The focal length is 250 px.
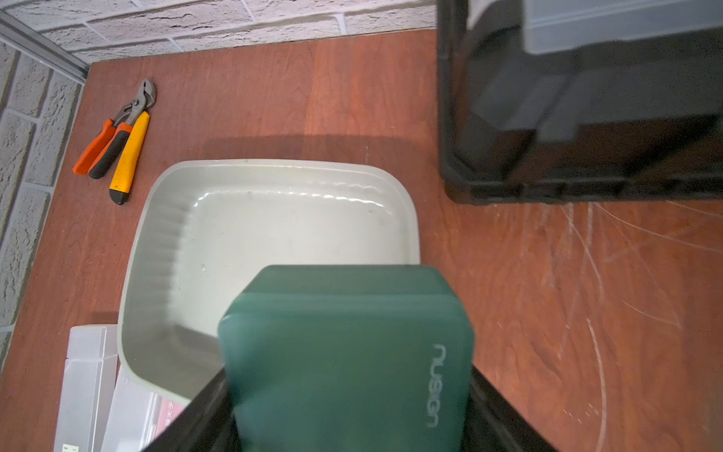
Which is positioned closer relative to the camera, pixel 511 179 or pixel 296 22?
pixel 511 179

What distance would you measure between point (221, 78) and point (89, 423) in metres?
0.520

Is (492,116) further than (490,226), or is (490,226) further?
(490,226)

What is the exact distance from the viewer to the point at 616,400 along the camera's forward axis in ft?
0.774

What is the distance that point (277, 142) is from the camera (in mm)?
370

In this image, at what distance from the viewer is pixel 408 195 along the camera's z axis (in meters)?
0.243

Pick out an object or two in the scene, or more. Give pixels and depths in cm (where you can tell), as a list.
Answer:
- dark green pencil case (347, 345)
- yellow knife (128, 156): 42.9 cm

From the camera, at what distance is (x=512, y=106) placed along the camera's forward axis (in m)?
0.124

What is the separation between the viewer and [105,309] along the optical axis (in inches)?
16.05

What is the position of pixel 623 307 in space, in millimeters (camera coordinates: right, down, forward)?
(261, 74, 245)

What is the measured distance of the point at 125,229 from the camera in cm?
42.1

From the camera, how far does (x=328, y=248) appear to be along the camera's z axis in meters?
0.307

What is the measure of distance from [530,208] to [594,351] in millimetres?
141

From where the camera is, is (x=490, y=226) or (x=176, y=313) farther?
(x=176, y=313)

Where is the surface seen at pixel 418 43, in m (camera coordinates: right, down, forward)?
(0.086, -0.226, 0.339)

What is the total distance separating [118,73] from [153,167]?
221mm

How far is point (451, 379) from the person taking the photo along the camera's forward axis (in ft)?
0.201

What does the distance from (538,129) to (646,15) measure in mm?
63
